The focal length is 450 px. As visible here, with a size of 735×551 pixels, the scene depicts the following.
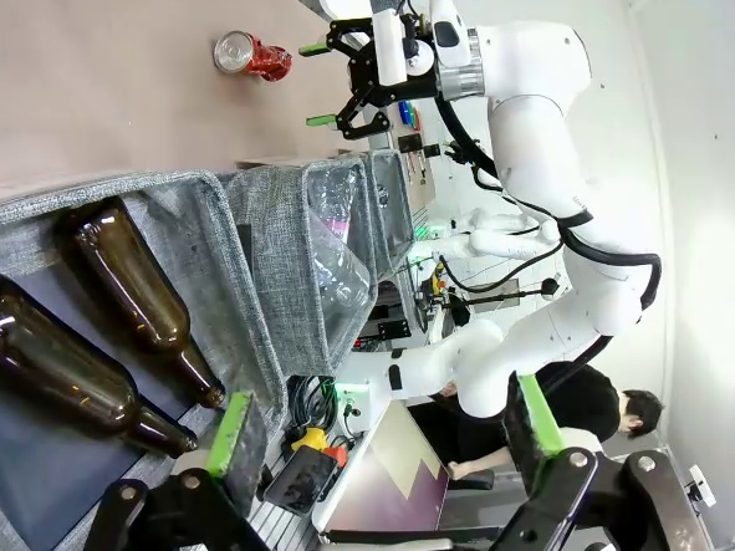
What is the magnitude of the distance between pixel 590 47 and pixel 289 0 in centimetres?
292.1

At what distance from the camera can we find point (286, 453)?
76.9 cm

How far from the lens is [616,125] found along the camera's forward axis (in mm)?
2876

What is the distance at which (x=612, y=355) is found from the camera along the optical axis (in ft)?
11.50

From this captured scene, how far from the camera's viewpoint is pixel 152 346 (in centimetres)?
28.5

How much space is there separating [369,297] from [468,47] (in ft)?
1.25

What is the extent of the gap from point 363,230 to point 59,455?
1.757ft

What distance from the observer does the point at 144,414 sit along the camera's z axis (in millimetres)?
270

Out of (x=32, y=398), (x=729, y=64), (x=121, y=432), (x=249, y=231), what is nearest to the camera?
(x=32, y=398)

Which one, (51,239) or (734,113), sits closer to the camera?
(51,239)

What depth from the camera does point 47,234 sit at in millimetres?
235

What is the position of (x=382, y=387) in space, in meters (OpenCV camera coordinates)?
(0.033, 0.246, 0.972)

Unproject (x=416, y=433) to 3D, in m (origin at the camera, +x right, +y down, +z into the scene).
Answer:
(0.146, 0.476, 1.299)

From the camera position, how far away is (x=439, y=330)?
2.41m

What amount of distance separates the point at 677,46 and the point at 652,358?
2611 millimetres

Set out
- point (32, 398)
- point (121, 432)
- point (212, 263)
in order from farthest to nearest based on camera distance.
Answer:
1. point (212, 263)
2. point (121, 432)
3. point (32, 398)

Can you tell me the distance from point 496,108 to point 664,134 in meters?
3.06

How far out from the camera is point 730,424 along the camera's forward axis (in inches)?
86.31

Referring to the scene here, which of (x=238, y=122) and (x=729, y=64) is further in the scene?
(x=729, y=64)

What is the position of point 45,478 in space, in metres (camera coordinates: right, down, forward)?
(-0.203, 0.128, 0.211)

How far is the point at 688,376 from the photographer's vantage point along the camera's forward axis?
2.94 meters

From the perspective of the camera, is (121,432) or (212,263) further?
(212,263)

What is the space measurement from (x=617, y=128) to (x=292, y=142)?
3100 millimetres
